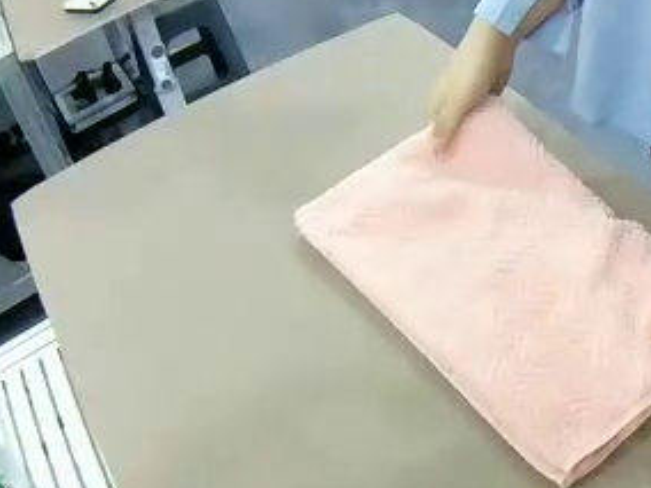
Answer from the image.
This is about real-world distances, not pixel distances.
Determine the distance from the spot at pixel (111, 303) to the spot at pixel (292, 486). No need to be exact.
13 inches
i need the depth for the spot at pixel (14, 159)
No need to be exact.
103 inches
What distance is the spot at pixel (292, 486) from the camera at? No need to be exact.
26 inches
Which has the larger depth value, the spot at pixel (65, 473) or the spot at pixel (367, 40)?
The spot at pixel (367, 40)
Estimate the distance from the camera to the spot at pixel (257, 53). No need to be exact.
120 inches
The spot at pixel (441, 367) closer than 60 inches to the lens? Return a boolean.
True
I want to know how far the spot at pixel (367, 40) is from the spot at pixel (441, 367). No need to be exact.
23 inches
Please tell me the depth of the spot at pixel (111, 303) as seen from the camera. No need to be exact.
34 inches
